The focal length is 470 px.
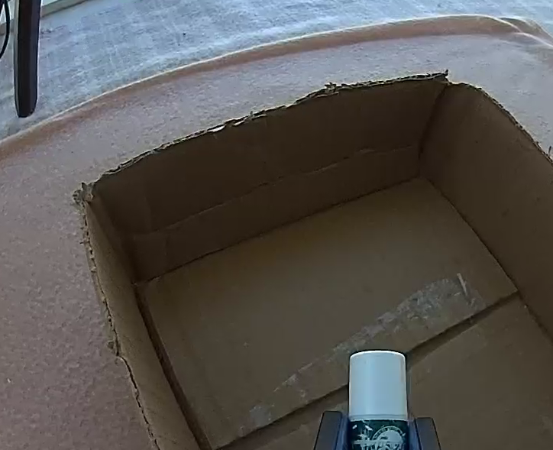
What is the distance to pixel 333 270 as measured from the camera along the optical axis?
0.202 metres

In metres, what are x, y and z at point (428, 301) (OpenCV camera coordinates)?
(0.065, 0.032, 0.192)

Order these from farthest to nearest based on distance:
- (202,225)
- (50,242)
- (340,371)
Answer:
1. (50,242)
2. (202,225)
3. (340,371)

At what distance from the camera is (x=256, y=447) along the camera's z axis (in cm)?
15.8

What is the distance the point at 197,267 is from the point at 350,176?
3.21 inches

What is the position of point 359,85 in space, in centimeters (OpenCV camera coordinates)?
(3.1, -5.8, 18.4)

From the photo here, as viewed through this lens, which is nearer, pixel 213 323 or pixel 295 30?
pixel 213 323

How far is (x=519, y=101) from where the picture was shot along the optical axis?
29.6cm

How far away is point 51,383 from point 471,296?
0.188m

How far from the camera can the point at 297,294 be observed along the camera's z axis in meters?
0.195

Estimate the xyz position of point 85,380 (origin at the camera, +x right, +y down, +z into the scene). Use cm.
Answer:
(-8.3, 6.0, 17.8)

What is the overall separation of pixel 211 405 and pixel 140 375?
51 mm

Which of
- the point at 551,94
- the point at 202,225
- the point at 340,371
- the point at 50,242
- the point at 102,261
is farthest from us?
the point at 551,94

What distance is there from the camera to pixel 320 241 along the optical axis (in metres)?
0.212

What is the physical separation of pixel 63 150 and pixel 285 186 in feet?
0.479

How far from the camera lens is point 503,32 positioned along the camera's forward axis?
14.02 inches

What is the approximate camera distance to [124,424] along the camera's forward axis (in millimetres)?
168

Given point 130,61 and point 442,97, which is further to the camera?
point 130,61

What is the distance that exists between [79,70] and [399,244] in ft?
0.860

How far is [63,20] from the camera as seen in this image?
366mm

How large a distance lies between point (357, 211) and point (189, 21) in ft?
0.767

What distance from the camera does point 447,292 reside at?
0.194 m
